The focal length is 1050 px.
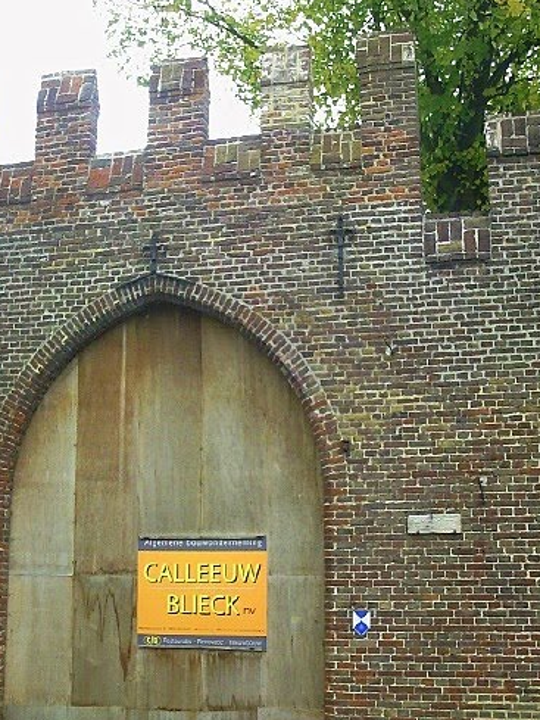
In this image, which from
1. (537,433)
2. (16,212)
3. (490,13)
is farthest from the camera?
(490,13)

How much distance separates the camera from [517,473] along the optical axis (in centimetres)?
959

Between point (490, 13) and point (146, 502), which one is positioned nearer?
point (146, 502)

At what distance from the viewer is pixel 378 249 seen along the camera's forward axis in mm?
10355

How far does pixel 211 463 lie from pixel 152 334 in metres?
1.53

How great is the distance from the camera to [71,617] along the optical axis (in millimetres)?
10973

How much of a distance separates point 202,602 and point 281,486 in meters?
1.42

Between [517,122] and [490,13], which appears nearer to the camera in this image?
[517,122]

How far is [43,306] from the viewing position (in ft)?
37.3

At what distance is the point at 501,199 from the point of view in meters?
10.1

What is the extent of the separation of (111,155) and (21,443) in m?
3.30

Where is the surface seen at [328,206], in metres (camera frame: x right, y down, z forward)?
(0.59, -1.54, 10.59)

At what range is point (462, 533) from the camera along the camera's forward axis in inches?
379

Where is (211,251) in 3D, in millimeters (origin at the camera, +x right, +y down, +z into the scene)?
(-610, -1127, 10915)

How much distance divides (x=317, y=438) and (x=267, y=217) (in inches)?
92.3

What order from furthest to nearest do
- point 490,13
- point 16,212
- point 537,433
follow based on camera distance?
point 490,13 > point 16,212 > point 537,433

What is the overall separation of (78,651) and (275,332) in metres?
3.91

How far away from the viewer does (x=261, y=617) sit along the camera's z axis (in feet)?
34.1

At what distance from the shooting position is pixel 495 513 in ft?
31.5

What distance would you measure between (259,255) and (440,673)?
4412mm

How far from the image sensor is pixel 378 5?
47.7ft

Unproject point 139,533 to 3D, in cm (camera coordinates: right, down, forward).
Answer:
(-136, 181, 1092)

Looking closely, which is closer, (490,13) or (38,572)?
(38,572)
